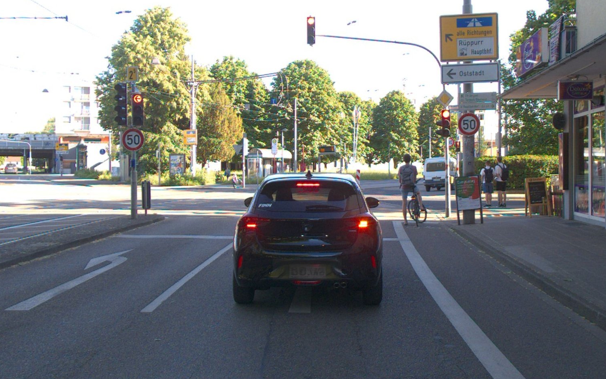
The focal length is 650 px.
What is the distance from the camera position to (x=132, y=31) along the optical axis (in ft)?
202

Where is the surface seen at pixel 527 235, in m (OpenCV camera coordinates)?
(4.55, 0.90, 13.05)

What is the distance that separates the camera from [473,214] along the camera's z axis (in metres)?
21.2

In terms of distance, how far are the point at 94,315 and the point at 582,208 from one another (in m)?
13.2

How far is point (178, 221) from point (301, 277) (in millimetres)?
12109

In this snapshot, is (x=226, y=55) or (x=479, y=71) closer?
(x=479, y=71)

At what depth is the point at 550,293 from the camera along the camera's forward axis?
810cm

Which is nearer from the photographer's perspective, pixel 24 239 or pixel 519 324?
pixel 519 324

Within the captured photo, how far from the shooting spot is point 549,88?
16379mm

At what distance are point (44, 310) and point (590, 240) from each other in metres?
9.25

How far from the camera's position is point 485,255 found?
1137 cm

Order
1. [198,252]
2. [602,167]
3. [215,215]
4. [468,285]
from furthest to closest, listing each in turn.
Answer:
[215,215] > [602,167] > [198,252] > [468,285]

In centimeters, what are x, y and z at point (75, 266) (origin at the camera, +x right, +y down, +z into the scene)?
(-350, 112, 1026)

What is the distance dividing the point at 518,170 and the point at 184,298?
104ft

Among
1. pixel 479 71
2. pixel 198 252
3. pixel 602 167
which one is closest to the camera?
pixel 198 252

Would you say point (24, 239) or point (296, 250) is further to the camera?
point (24, 239)

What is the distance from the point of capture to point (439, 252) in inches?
465

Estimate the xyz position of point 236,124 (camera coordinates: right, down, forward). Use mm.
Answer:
(-6470, -6018, 63728)

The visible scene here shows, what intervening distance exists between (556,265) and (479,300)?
2258mm

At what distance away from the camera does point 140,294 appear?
804 centimetres

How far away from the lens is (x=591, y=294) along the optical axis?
7.35 m

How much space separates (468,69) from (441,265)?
8455 mm

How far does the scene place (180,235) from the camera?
14.4 metres
